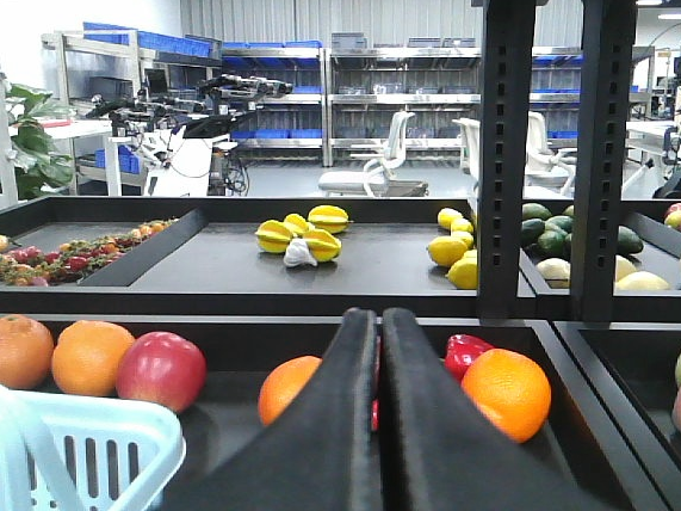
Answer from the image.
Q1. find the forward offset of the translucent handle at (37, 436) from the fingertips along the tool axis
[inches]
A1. 7.7 inches.

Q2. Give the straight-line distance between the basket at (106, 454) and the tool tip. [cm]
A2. 38.9 centimeters.

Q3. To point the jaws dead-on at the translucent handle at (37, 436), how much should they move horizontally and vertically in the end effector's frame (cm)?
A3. Left by 21.4 centimeters, down by 19.7 centimeters.

